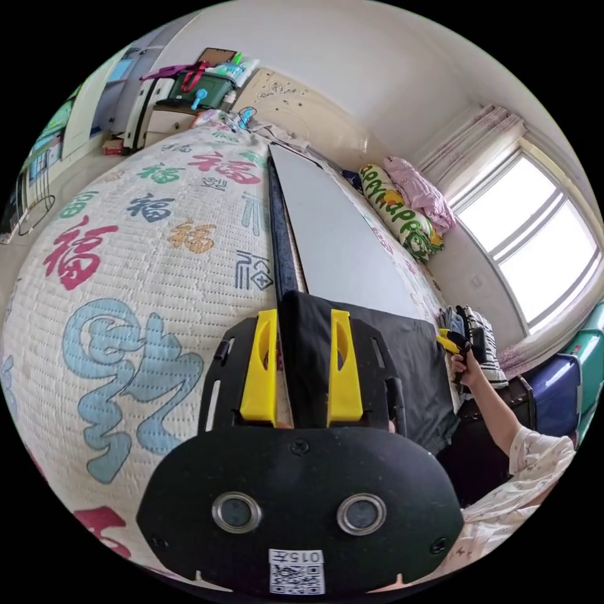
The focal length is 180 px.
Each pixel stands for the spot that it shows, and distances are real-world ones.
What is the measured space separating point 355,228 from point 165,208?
1.979 feet

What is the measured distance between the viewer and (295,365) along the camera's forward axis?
7.89 inches

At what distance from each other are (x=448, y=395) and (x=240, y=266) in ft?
2.036

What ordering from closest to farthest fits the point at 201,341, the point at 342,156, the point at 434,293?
1. the point at 201,341
2. the point at 434,293
3. the point at 342,156

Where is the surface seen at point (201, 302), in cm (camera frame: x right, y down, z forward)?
(-12.5, -0.7, 19.6)

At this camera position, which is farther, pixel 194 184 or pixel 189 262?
pixel 194 184

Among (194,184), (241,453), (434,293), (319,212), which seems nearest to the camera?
(241,453)

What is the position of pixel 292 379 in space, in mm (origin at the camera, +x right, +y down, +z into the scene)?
(-13, 83, 198)

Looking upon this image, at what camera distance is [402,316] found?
0.457 meters

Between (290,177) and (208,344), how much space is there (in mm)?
671

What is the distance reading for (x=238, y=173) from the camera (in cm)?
42.0

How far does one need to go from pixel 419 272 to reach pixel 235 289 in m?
1.414

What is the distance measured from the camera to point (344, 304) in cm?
29.2

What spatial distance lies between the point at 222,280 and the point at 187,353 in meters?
0.107

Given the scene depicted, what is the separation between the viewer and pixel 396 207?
1.219 metres

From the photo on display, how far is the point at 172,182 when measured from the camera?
25.9 centimetres

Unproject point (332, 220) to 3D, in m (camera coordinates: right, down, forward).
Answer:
(0.093, -0.283, 0.530)

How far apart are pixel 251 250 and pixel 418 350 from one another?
454mm

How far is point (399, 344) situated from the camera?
1.162 ft

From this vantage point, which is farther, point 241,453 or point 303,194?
point 303,194

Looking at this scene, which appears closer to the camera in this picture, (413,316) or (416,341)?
(416,341)

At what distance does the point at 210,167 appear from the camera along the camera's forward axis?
0.369 metres

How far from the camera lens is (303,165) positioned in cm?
84.8
